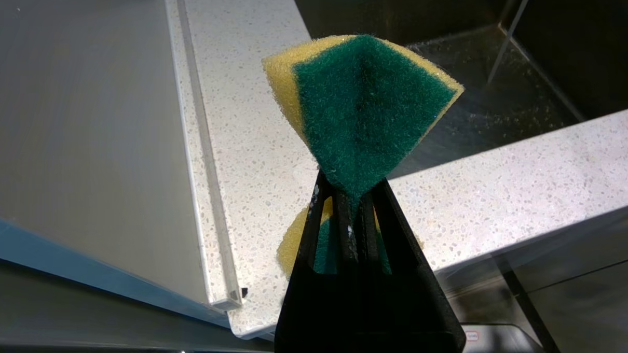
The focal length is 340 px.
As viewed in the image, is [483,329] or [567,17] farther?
[483,329]

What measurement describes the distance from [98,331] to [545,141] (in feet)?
1.36

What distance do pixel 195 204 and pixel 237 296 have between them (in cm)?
8.6

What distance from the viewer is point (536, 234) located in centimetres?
30.6

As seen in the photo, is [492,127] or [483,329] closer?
[492,127]

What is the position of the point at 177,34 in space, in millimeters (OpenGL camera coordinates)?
(-169, 176, -423)

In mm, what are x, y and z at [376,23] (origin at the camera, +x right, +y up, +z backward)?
(118, 289, -636)

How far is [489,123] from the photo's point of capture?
1.914ft

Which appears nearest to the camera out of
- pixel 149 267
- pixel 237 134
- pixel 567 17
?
pixel 149 267

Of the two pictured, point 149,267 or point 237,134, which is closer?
point 149,267

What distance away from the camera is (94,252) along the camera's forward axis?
142 millimetres

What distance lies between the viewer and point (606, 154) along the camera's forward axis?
34.1 cm

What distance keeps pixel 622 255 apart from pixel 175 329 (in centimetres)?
82.4

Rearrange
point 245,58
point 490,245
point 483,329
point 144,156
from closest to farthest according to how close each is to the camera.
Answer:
point 144,156, point 490,245, point 245,58, point 483,329

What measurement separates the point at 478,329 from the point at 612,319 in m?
0.28

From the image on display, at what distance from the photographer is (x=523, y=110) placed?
60.3cm

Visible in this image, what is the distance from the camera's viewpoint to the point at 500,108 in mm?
603

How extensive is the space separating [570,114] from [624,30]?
14.4 cm

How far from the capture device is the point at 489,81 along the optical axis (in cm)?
63.7

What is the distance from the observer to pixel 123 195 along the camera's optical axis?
7.13 inches

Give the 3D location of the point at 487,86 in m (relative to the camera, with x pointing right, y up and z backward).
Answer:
(0.328, 0.169, -0.631)

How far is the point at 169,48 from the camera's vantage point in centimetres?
40.0

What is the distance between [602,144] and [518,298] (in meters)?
0.84
